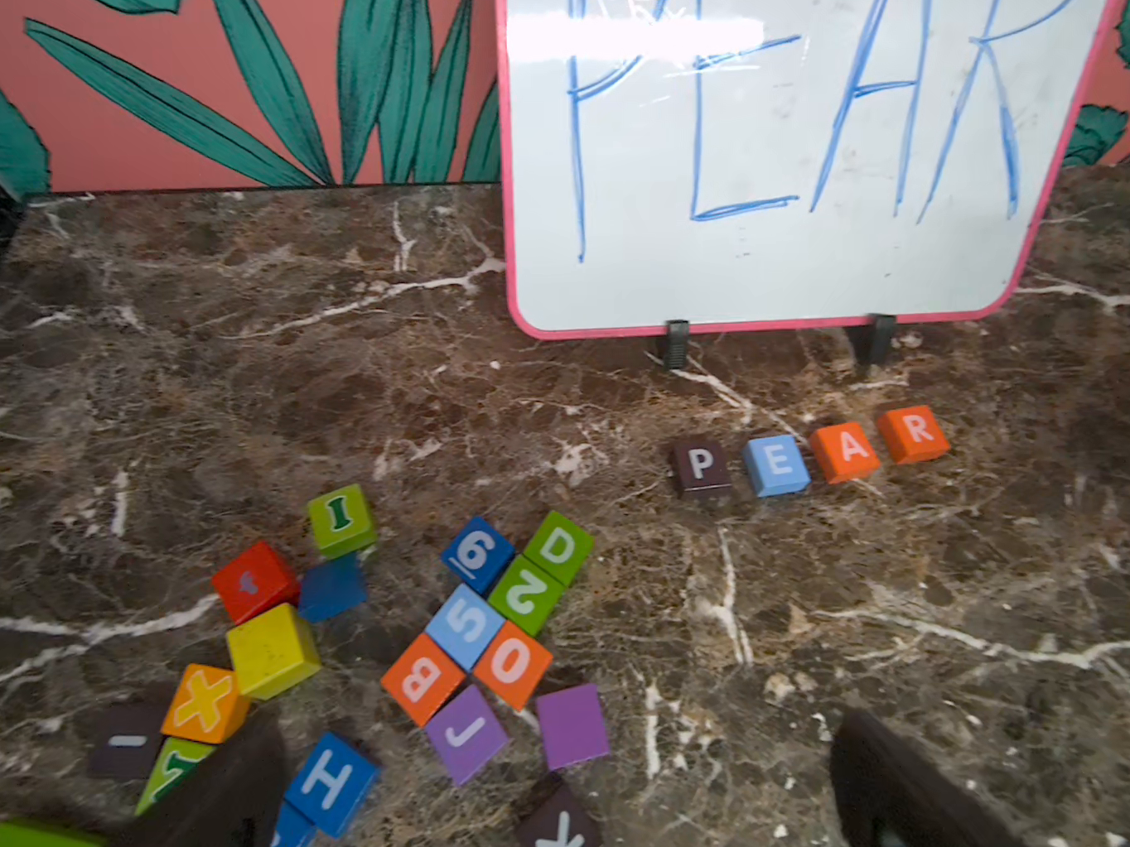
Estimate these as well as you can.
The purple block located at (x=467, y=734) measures 1 inch across.
